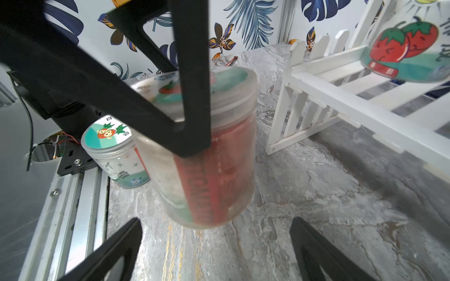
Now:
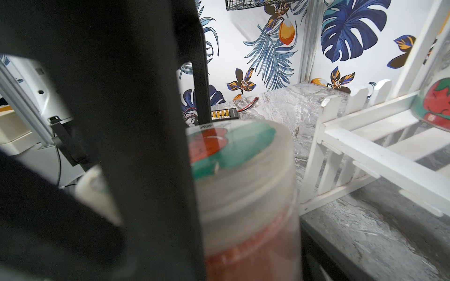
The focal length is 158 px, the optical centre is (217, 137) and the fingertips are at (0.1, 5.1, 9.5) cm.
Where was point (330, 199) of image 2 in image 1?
[293, 142]
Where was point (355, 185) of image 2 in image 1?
[313, 129]
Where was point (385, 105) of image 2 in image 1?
[342, 54]
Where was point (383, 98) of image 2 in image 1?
[341, 48]
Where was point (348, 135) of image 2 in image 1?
[310, 77]
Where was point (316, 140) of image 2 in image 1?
[284, 84]
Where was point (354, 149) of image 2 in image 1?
[312, 87]
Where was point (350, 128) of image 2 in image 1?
[313, 73]
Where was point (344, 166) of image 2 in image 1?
[306, 114]
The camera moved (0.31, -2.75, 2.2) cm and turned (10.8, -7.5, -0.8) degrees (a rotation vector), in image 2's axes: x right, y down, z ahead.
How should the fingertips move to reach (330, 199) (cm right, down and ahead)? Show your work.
In image 1: (293, 142)
Lens distortion: small, but non-square pixels can throw off triangulation
Estimated depth ~ 24.5 cm
Right of the camera ~ 17.5 cm
Down from the camera ~ 9.1 cm
Offset = (right, down, depth) - fingertips = (17.5, 9.1, 24.5) - (0.1, 5.1, 9.5) = (17.4, 4.0, 15.0) cm
Between the fingers? no
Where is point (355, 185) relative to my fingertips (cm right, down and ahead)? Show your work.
In image 1: (313, 129)
Lens distortion: small, but non-square pixels can throw off triangulation
Estimated depth ~ 25.0 cm
Right of the camera ~ 21.9 cm
Down from the camera ~ 7.1 cm
Offset = (right, down, depth) - fingertips = (21.9, 7.1, 25.0) - (0.1, 5.1, 9.5) = (21.8, 2.0, 15.5) cm
Between the fingers? no
